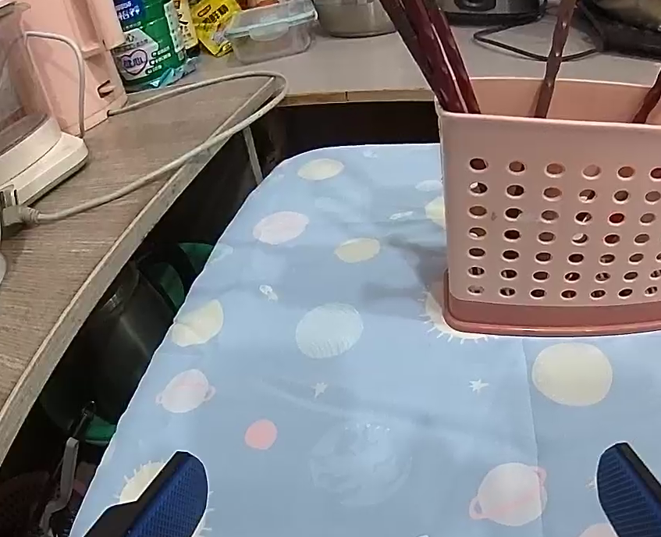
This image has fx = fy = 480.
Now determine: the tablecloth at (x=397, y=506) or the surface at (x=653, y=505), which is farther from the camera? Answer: The tablecloth at (x=397, y=506) lies farther out.
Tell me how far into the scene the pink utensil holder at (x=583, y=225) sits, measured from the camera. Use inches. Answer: Roughly 8.9 inches.
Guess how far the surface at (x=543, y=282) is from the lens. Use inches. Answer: It's 10.2 inches away.
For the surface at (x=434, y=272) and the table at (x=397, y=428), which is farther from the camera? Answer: The surface at (x=434, y=272), by depth.
